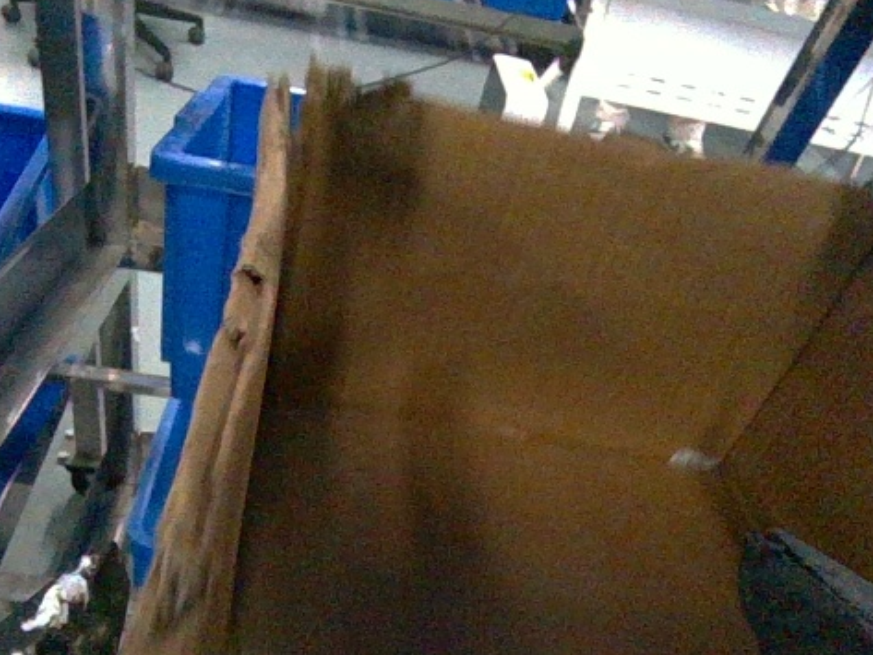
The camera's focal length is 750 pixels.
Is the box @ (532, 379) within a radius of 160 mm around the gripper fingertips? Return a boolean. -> false
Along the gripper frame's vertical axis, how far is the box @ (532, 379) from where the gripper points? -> down by 142 mm
